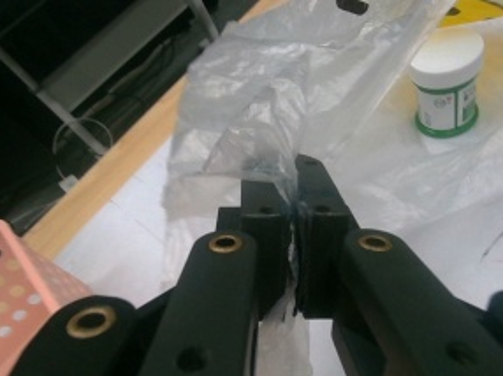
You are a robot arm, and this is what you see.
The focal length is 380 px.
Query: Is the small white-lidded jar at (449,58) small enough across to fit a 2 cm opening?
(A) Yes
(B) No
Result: B
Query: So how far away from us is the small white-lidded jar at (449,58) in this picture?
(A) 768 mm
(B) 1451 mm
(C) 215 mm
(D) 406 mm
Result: C
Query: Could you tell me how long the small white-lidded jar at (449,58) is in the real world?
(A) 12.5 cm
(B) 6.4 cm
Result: B
